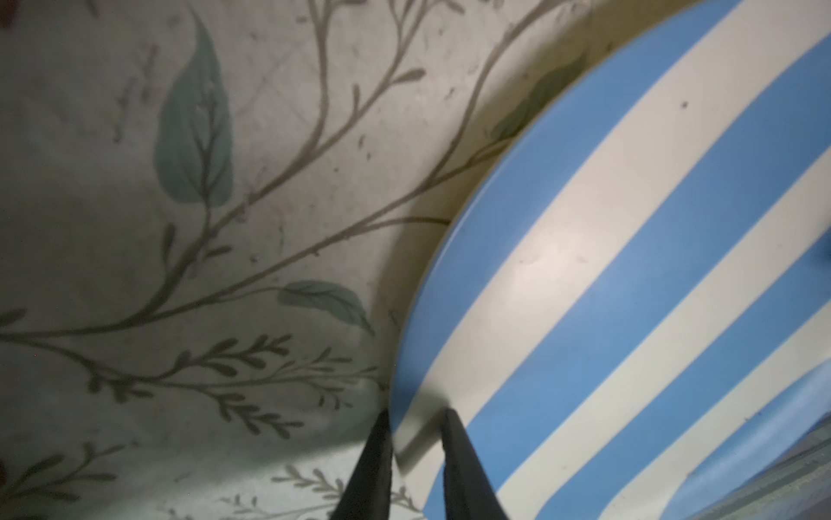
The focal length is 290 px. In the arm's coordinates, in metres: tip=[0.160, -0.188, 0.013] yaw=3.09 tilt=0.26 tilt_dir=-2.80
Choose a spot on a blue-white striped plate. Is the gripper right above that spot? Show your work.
Blue-white striped plate: at (619, 331)
Where the gripper would land: (413, 429)
Gap right in the picture ≈ 0.069 m
Gap up in the picture ≈ 0.027 m
Picture right, in the arm's axes = (cos(yaw), sin(yaw)) = (cos(3.09), sin(3.09)) = (-0.999, 0.052)
Picture up, in the arm's axes = (-sin(yaw), cos(yaw)) = (-0.052, -0.999)
Move = gap right * picture right + gap up * picture up = 0.069 * (-0.999, 0.052) + 0.027 * (-0.052, -0.999) = (-0.070, -0.023) m
Goal = tip + move = (0.160, -0.188) + (-0.070, -0.023) = (0.090, -0.211) m
Length of the move = sqrt((-0.070)^2 + (-0.023)^2) = 0.074 m
Lined up (within 0.02 m)? 0.074 >= 0.02, so no
